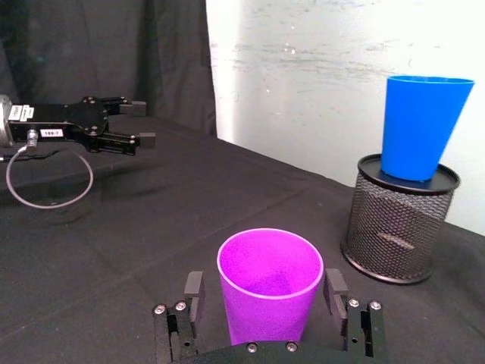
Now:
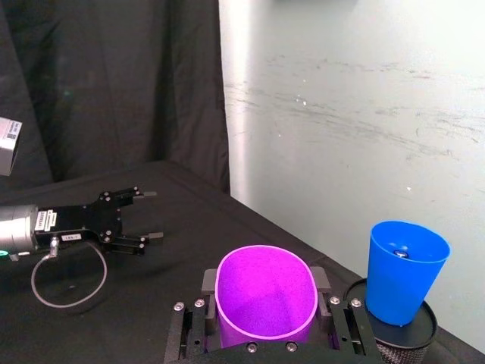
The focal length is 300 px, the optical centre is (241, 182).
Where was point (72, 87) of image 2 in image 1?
[47, 28]
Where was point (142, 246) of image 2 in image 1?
[132, 142]
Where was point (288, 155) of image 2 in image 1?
[277, 110]
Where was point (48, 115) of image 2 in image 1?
[20, 58]
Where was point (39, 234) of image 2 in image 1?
[13, 124]
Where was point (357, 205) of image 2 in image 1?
[349, 151]
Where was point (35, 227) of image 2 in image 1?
[9, 117]
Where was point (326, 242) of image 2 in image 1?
hidden
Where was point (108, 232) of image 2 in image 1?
[94, 127]
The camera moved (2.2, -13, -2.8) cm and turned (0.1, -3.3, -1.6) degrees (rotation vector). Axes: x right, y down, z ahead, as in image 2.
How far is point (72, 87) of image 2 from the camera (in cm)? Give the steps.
In image 1: (47, 28)
Lens distortion: small
With the camera's turn undone = (47, 28) rotated by (-0.1, 3.3, 1.6) degrees = (75, 29)
Disparity in y = 29 − 87 = -58 px
Pixels from centre = 29 − 182 = -153 px
Depth = (focal length × move down − pixels from centre × move ahead) / disparity = (300 × (-13) − (-153) × (-2.8)) / (-58) = (-3900 − 428.4) / (-58) = -4328.4 / (-58) = 74.6 cm
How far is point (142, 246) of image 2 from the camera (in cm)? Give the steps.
In image 1: (132, 142)
Lens distortion: small
With the camera's turn undone = (132, 142) rotated by (-0.1, 3.3, 1.6) degrees = (152, 141)
Disparity in y = 141 − 246 = -105 px
Pixels from centre = 141 − 182 = -41 px
Depth = (focal length × move down − pixels from centre × move ahead) / disparity = (300 × (-13) − (-41) × (-2.8)) / (-105) = (-3900 − 114.8) / (-105) = -4014.8 / (-105) = 38.2 cm
